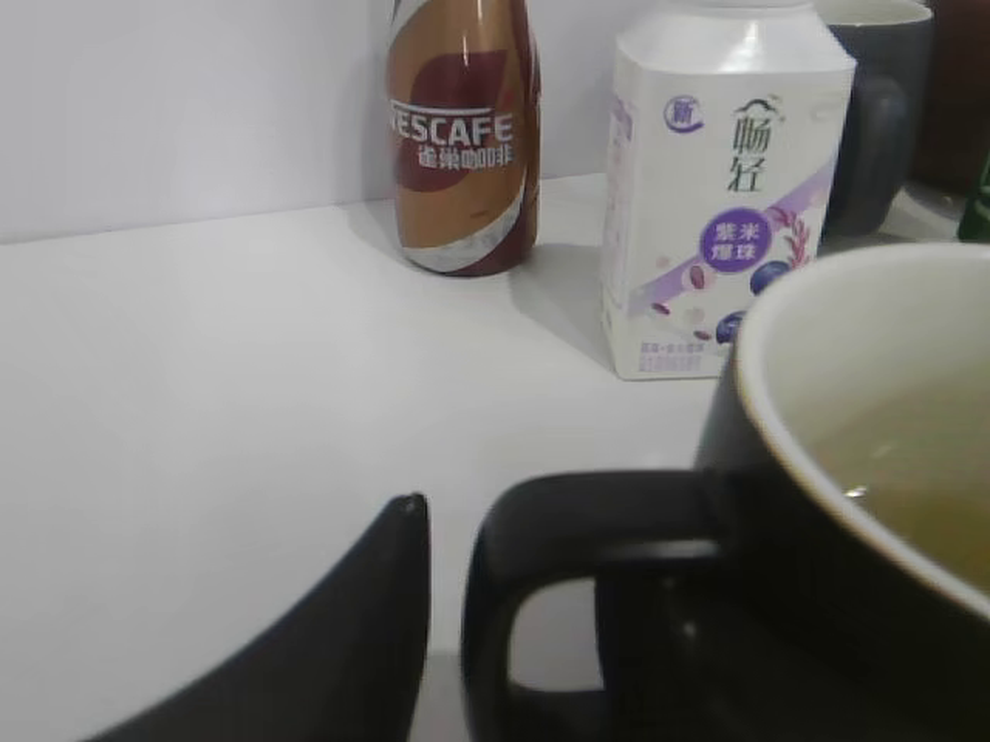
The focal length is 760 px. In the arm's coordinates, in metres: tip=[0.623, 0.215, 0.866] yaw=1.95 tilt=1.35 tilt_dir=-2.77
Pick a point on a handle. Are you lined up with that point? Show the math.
Handle: at (573, 572)
Going straight down, the gripper lands at: (501, 711)
Gap right in the picture: about 0.006 m
Gap up in the picture: about -0.022 m (measured parallel to the ground, though from here the point appears above the landing spot)
Picture right, in the arm's axes = (cos(yaw), sin(yaw)) = (cos(1.95), sin(1.95)) = (-0.370, 0.929)
Picture up, in the arm's axes = (-sin(yaw), cos(yaw)) = (-0.929, -0.370)
Move = gap right * picture right + gap up * picture up = 0.006 * (-0.370, 0.929) + (-0.022) * (-0.929, -0.370) = (0.018, 0.014) m
Target = tip + move = (0.623, 0.215) + (0.018, 0.014) = (0.641, 0.229) m
Distance to move = sqrt(0.018^2 + 0.014^2) = 0.023 m
Lined up (within 0.02 m)? 0.023 >= 0.02, so no
